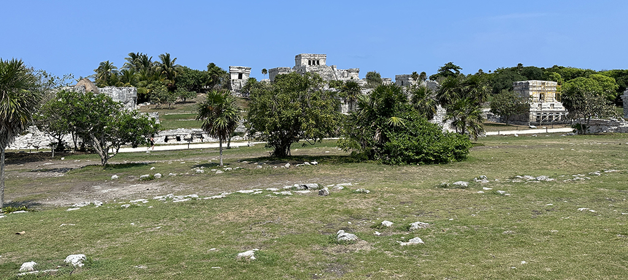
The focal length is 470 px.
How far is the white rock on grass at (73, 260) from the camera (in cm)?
759.8
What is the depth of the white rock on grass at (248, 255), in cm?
773.8
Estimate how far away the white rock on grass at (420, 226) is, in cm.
938.3
